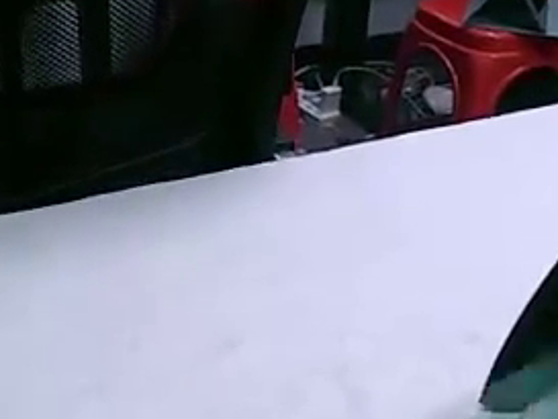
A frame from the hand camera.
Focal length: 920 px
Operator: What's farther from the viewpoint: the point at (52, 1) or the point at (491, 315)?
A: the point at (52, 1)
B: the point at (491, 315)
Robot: A
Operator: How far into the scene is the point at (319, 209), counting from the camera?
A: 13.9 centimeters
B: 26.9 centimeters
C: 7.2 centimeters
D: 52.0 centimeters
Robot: D
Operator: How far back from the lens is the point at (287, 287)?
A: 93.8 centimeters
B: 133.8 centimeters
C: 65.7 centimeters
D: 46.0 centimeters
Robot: D
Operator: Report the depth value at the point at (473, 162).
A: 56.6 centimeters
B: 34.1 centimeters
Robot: A
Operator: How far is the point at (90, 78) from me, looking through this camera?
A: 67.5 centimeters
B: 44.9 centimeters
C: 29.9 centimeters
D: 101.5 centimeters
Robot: A
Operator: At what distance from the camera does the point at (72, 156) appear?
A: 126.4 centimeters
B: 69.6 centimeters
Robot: B
